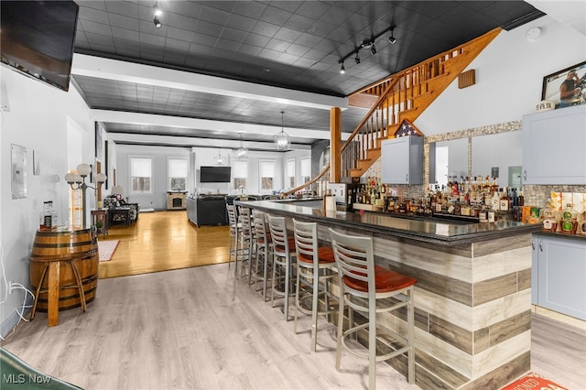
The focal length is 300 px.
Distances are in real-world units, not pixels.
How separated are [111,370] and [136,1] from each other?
372 centimetres

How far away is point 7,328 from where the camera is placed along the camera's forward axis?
114 inches

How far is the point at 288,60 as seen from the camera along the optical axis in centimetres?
511

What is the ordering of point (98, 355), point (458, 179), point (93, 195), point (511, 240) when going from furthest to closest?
point (93, 195), point (458, 179), point (98, 355), point (511, 240)

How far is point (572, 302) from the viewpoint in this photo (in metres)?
2.94

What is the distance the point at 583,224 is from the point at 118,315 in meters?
4.92

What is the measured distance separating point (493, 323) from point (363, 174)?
171 inches

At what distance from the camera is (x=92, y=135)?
8070 millimetres

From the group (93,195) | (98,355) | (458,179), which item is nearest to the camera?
(98,355)

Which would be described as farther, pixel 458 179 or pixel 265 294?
pixel 458 179

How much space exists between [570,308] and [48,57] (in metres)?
5.30

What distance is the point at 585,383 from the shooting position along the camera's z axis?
84.7 inches

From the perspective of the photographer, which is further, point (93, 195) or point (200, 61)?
point (93, 195)

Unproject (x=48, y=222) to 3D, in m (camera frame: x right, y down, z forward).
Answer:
(-2.94, 0.32, 3.60)

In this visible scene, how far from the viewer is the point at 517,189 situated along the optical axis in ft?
12.2

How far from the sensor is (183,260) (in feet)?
18.5

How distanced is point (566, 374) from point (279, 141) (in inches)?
249

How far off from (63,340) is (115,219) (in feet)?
25.3

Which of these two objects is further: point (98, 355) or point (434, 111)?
point (434, 111)

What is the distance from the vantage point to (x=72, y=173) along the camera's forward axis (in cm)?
434

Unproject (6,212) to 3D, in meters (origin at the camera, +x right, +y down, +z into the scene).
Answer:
(-2.80, 0.17, 2.94)

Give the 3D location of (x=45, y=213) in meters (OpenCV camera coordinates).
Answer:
(-3.09, 0.23, 3.75)

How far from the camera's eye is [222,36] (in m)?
4.24
